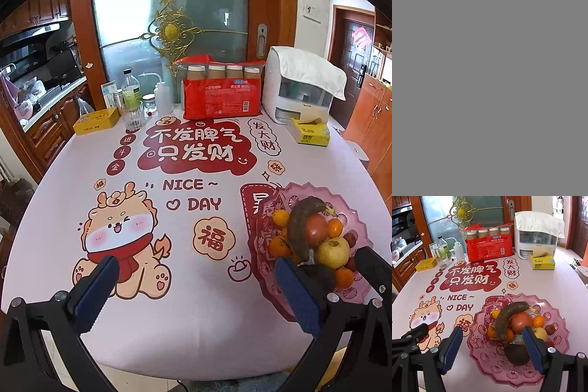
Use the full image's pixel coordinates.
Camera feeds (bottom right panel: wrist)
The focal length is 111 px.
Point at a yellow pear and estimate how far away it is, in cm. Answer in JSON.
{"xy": [542, 334], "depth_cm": 25.4}
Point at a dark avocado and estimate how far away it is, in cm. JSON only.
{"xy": [516, 355], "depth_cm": 23.7}
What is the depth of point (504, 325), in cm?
27.3
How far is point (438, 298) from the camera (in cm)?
47.9
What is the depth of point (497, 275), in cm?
55.1
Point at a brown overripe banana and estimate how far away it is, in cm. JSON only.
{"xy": [505, 319], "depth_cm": 28.3}
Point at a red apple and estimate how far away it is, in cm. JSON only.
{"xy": [521, 321], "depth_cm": 29.6}
